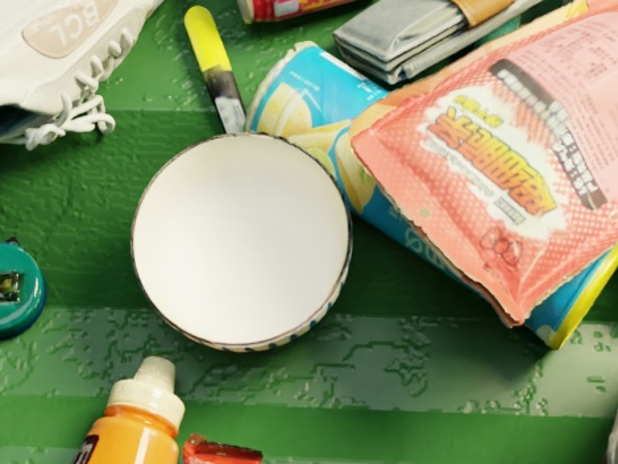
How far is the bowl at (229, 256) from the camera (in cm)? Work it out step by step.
Edges: (131, 243), (352, 243)
True span ≈ 12.0 cm
Apparent span = 352 - 131 = 221 px
Focal length ≈ 1210 px
Depth = focal length · true span / apparent span = 1210 · 12.0 / 221 = 65.7 cm
